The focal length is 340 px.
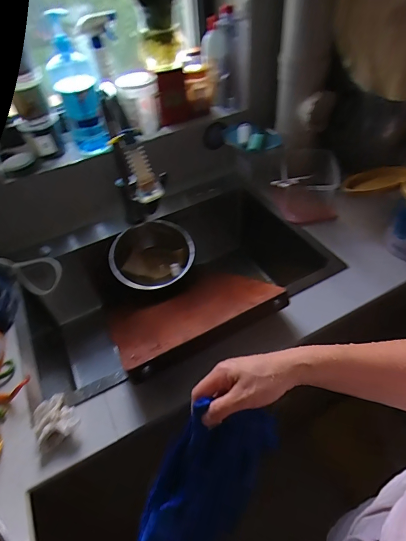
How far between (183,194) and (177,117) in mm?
202

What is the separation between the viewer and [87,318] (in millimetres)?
910

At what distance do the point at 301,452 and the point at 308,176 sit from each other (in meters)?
0.70

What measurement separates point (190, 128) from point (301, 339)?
2.052ft

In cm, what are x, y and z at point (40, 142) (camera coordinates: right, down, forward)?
(-37.6, -29.7, 79.0)

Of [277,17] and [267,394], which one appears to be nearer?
[267,394]

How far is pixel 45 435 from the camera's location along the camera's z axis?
19.54 inches

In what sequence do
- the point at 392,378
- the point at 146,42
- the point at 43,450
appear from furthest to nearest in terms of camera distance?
the point at 146,42 → the point at 43,450 → the point at 392,378

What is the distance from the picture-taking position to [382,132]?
90.3 centimetres

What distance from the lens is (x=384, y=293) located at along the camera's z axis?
680 millimetres

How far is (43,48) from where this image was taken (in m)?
0.70

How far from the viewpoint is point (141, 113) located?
824mm

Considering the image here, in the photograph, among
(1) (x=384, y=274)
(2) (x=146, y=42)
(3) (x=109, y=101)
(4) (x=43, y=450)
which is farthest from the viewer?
(2) (x=146, y=42)

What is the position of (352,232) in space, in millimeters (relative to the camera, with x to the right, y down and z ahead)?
(354, -89, 809)

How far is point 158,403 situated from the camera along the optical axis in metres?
0.55

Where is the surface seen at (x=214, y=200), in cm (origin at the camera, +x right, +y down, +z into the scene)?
(3.3, -19.7, 96.4)

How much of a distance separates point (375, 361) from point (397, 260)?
47.2cm

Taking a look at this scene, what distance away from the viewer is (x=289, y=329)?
2.066 ft

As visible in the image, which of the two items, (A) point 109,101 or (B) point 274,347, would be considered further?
(B) point 274,347

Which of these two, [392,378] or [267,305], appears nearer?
[392,378]

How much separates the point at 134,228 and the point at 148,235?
0.04 m

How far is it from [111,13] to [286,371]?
80.2cm

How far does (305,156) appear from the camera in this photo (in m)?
0.87
